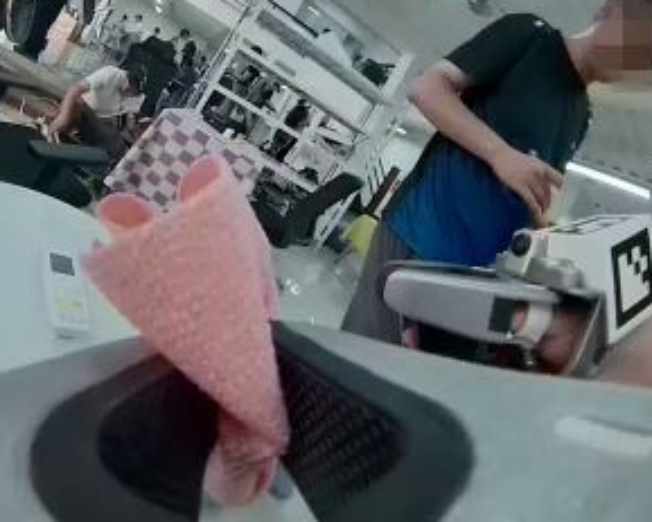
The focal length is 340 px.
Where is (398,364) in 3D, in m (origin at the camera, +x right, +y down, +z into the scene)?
(0.017, 0.025, 0.085)

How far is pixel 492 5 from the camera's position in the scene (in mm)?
2195

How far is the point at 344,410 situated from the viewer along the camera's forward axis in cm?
8.3

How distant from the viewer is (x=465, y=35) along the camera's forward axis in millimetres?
3131

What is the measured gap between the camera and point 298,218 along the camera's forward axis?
6.643 ft

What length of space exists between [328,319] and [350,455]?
8.831 feet

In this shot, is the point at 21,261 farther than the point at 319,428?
Yes

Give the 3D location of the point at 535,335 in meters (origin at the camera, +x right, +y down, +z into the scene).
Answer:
(0.120, 0.047, 0.197)

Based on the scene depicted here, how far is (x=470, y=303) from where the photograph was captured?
0.20 metres

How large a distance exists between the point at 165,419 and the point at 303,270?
10.434 feet

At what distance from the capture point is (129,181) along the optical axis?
5.139 ft

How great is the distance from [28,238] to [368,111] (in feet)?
13.01

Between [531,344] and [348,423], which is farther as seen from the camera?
[531,344]

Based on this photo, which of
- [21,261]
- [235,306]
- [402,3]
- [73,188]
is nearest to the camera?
[235,306]

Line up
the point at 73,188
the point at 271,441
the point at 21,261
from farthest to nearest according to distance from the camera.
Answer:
1. the point at 73,188
2. the point at 21,261
3. the point at 271,441

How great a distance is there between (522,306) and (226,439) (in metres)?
0.17

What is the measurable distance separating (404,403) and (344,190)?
206.4cm

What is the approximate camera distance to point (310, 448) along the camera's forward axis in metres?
0.10

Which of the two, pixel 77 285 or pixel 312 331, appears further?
pixel 77 285

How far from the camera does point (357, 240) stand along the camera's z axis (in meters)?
4.05

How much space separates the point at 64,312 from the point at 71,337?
1.46 inches

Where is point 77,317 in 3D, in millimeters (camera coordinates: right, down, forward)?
(-295, 87, 360)

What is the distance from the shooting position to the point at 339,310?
3040 millimetres
